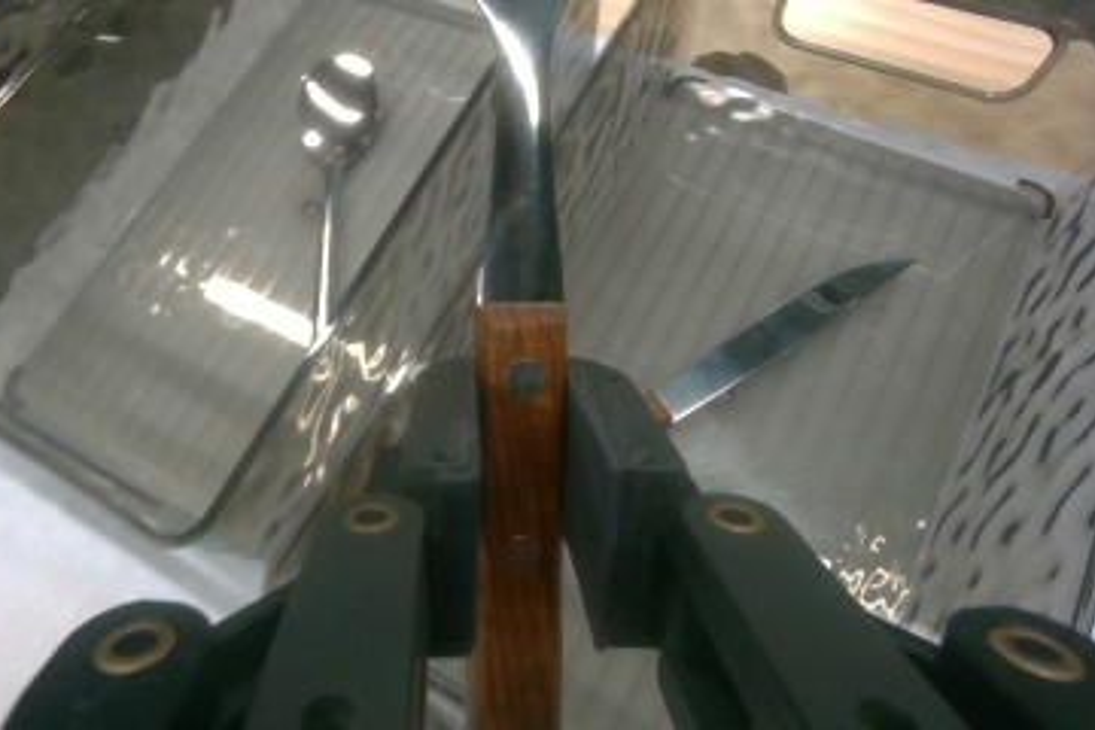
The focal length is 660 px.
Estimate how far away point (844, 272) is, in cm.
24.8
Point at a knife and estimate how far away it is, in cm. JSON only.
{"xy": [774, 345], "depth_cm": 23.9}
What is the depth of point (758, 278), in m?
0.25
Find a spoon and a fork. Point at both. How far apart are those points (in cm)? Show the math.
Spoon: at (336, 98), depth: about 27.7 cm
Fork: at (518, 442), depth: about 8.7 cm
Gap across the image: about 13.6 cm
Depth gap = 27.7 - 8.7 = 19.0 cm
Distance = sqrt(gap across the image^2 + depth gap^2) = sqrt(13.6^2 + 19.0^2) = 23.4 cm
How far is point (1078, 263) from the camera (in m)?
0.21
